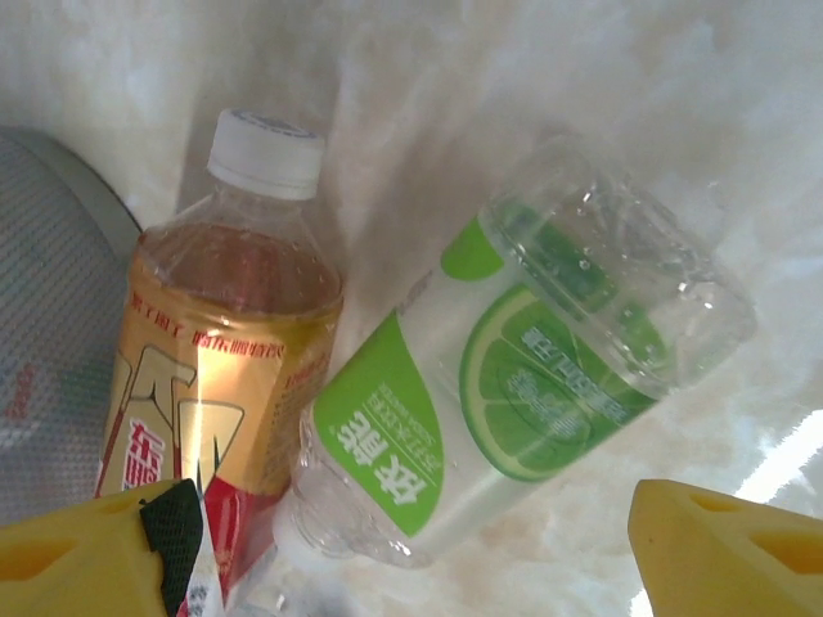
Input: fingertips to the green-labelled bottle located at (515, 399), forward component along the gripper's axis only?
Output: 1.9 cm
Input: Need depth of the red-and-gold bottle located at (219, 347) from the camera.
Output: 13.6 cm
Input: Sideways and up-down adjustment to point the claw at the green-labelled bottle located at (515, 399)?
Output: Right: 2.1 cm and up: 1.0 cm
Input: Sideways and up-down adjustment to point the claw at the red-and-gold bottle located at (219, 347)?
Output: Left: 5.2 cm and up: 0.5 cm
